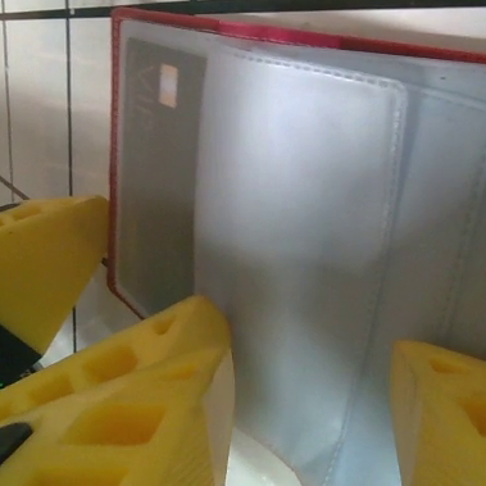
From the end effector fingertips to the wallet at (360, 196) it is 3 centimetres.
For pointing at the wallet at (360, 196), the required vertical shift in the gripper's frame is up.
